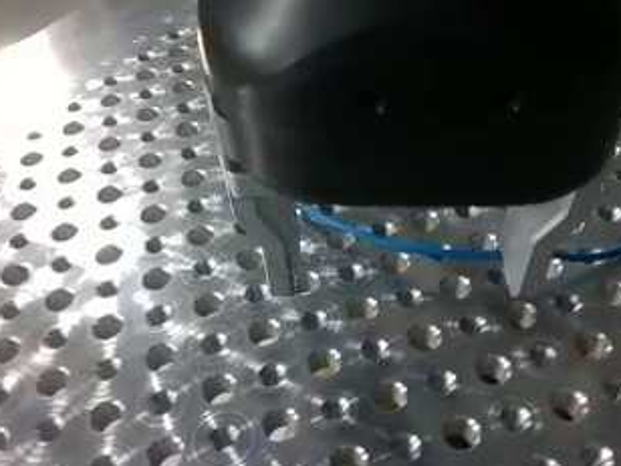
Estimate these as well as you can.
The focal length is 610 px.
Query: From the camera, how far is pixel x=152, y=154? I need it in centimeters. Leave out the unit.
Result: 23.2
Query: From the camera, how far is pixel x=186, y=354? I need it in centimeters. Leave out the unit.
Result: 17.2
Query: From the camera, how far is pixel x=17, y=192? I need it in centimeters. Leave out the unit.
Result: 22.5
Query: From the camera, how far is pixel x=89, y=430? I need it in centimeters. Leave out the unit.
Result: 15.9
Query: From the camera, how far is pixel x=503, y=255? I need it in centimeters. Leave out the unit.
Result: 17.1
